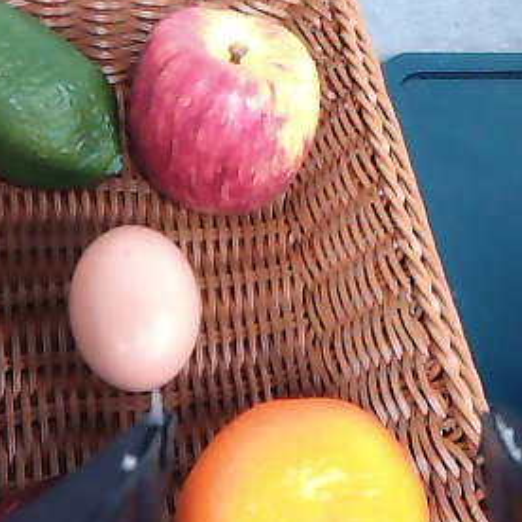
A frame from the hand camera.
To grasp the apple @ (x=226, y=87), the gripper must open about 0.067 meters.
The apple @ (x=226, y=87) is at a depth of 0.295 meters.
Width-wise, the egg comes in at 0.043 meters.
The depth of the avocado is 0.293 meters.
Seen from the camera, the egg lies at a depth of 0.284 meters.
